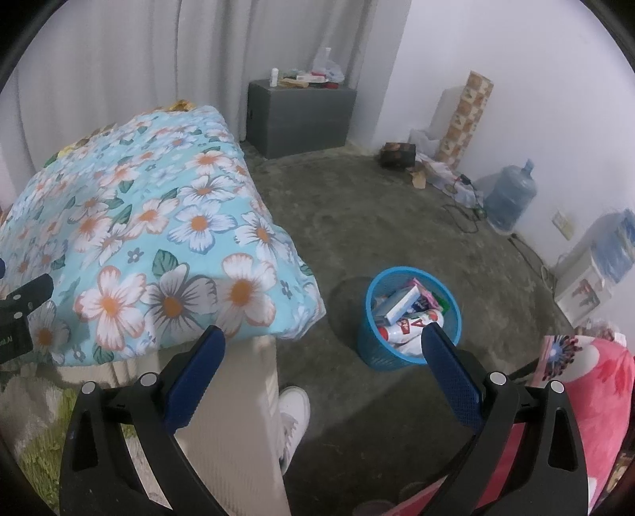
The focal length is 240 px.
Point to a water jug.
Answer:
[510, 198]

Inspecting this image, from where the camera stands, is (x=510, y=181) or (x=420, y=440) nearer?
(x=420, y=440)

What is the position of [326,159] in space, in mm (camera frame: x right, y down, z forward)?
(8, -561, 1279)

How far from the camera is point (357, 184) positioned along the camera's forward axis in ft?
3.808

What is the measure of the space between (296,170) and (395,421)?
1124 millimetres

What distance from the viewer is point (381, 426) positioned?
1.684 feet

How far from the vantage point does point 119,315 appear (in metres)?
0.152

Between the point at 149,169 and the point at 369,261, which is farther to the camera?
the point at 369,261

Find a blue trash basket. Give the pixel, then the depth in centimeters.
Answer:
(410, 317), 54.9 centimeters

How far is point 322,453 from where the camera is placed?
1.498ft

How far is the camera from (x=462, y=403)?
0.206ft

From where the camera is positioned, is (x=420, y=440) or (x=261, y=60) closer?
(x=420, y=440)

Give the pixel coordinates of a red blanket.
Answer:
(587, 397)

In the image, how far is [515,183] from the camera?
0.982 m

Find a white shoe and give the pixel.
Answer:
(293,409)

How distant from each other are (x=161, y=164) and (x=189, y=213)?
0.148m

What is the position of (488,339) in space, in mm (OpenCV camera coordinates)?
(586, 279, 709)

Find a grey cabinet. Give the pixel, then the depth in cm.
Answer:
(301, 115), 112.0 cm

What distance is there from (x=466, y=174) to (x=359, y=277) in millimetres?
1173

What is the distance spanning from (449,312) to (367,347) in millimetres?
238

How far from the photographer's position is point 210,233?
0.700 feet

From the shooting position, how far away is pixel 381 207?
1.068 m
